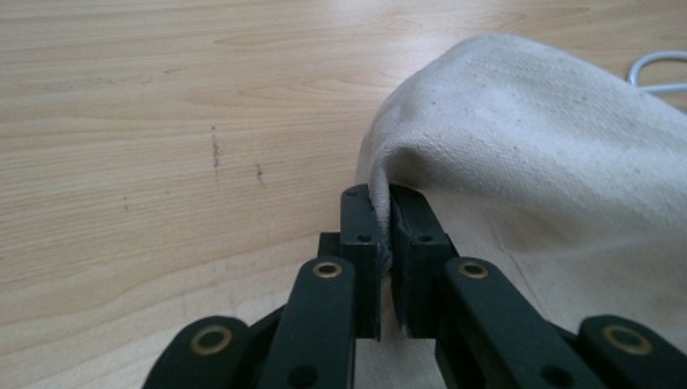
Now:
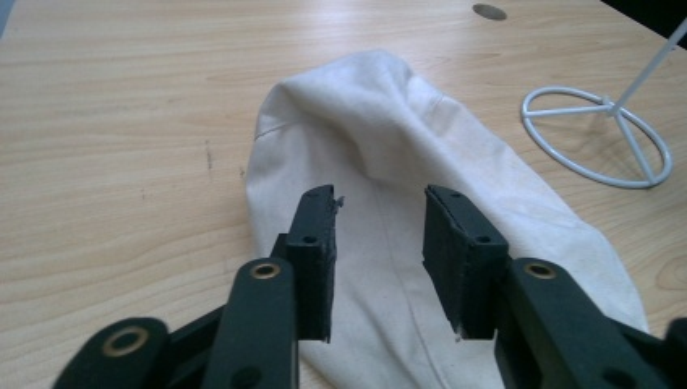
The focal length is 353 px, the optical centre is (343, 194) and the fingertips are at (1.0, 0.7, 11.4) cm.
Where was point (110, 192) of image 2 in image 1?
[83, 200]
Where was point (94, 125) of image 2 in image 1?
[68, 105]
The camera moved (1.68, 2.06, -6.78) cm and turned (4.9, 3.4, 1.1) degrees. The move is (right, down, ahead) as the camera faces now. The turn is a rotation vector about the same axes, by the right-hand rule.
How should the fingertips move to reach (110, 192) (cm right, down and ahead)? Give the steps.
Same point in image 1: (83, 200)
Lens distortion: small
Corrected for the turn = (83, 200) rotated by (-4.9, -3.4, -1.1) degrees = (48, 237)
Parallax in x = 48 - 110 = -62 px
Pixels from centre = 48 - 343 = -295 px
Depth = (focal length * move right - pixels from centre * move ahead) / parallax = (353 * 1.68 - (-295) * (-6.78)) / (-62) = (593.04 - 2000.1) / (-62) = -1407.06 / (-62) = 22.7 cm
Right of the camera = (x - centre x) * depth / focal length = (110 - 343) * 22.7 / 353 = -15.0 cm
Down from the camera = (y - centre y) * depth / focal length = (192 - 194) * 22.7 / 353 = -0.1 cm
Offset = (right, down, depth) - fingertips = (-15.0, -0.1, 22.7) - (1.0, 0.7, 11.4) = (-16.0, -0.8, 11.3) cm
Between the fingers? no
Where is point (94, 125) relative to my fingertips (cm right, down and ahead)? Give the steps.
Same point in image 1: (68, 105)
Lens distortion: small
Corrected for the turn = (68, 105) rotated by (-4.9, -3.4, -1.1) degrees = (37, 139)
Parallax in x = 37 - 94 = -57 px
Pixels from centre = 37 - 343 = -306 px
Depth = (focal length * move right - pixels from centre * move ahead) / parallax = (353 * 1.68 - (-306) * (-6.78)) / (-57) = (593.04 - 2074.68) / (-57) = -1481.64 / (-57) = 26.0 cm
Right of the camera ≈ -18.6 cm
Down from the camera ≈ -5.2 cm
Offset = (right, down, depth) - fingertips = (-18.6, -5.2, 26.0) - (1.0, 0.7, 11.4) = (-19.6, -5.9, 14.6) cm
Between the fingers? no
